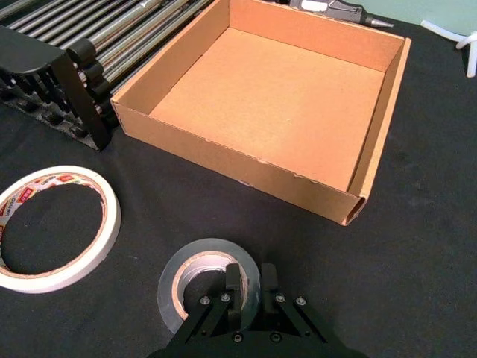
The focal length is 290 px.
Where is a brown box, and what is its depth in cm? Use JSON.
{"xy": [246, 159], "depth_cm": 20.4}
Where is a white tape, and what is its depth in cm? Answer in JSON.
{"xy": [56, 224], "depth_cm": 21.0}
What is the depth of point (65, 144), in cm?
25.1
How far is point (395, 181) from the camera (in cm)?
23.5
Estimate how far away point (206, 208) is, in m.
0.218
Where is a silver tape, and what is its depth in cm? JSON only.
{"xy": [195, 262], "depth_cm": 18.5}
